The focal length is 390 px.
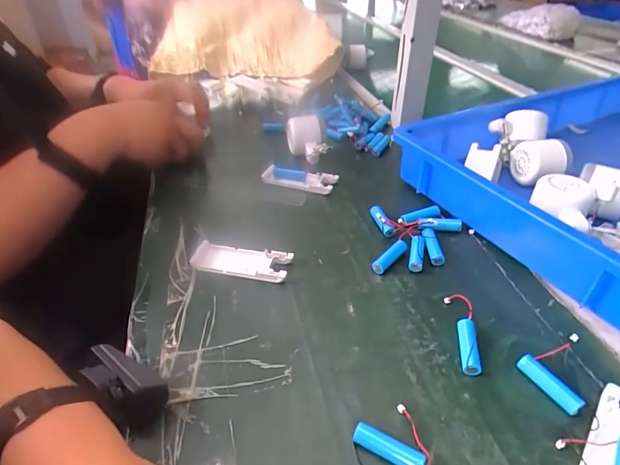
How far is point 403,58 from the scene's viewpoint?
23.80 inches

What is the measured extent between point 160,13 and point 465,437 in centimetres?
146.5

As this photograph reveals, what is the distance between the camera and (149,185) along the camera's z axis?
538mm

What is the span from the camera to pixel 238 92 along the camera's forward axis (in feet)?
2.930

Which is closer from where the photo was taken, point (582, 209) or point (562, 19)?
point (582, 209)

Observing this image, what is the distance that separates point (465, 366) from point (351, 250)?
0.565ft

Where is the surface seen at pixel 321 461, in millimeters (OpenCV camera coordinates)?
(8, 160, 274)

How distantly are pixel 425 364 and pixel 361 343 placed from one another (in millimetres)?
56

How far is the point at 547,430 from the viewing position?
0.287 metres

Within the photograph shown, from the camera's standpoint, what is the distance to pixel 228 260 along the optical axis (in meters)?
0.427

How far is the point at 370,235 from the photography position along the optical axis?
45.9 centimetres

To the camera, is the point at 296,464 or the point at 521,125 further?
the point at 521,125

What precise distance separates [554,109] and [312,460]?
2.175 ft

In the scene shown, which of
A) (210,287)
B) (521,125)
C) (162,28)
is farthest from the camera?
(162,28)

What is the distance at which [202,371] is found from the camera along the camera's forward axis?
1.083 ft

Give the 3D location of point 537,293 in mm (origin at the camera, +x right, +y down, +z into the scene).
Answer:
(226, 60, 391)

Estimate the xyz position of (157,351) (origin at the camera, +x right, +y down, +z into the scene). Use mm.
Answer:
(-134, 105, 345)

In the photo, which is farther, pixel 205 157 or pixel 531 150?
pixel 205 157

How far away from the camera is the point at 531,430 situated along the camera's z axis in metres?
0.288

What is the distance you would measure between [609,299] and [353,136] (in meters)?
0.402

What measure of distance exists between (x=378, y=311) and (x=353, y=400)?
9.5 cm

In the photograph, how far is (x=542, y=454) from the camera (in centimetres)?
27.5

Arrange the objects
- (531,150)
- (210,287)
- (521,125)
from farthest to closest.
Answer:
(521,125)
(531,150)
(210,287)
